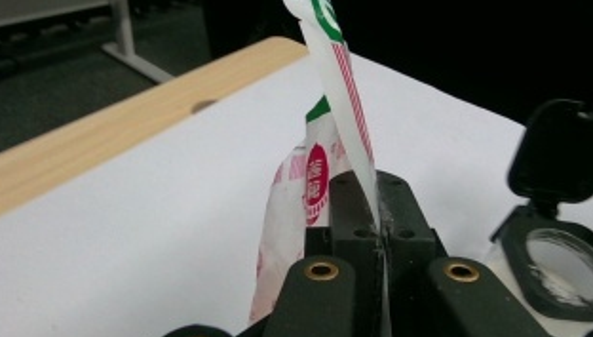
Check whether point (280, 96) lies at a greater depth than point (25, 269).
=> Yes
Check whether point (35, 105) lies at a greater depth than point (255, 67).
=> Yes
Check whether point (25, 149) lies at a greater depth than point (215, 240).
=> Yes
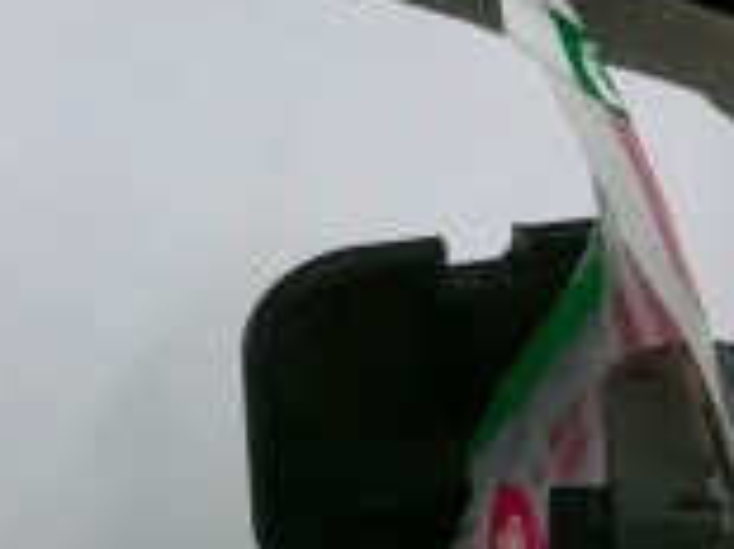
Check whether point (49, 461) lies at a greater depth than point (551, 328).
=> Yes
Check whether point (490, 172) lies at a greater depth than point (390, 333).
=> Yes
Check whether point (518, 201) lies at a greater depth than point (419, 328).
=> Yes
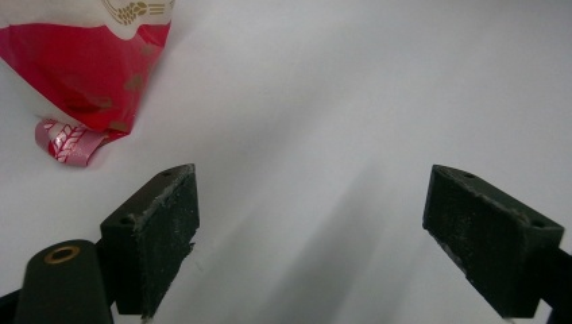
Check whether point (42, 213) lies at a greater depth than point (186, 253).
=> Yes
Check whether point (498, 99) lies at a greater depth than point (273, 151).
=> Yes
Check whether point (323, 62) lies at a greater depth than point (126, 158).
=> Yes
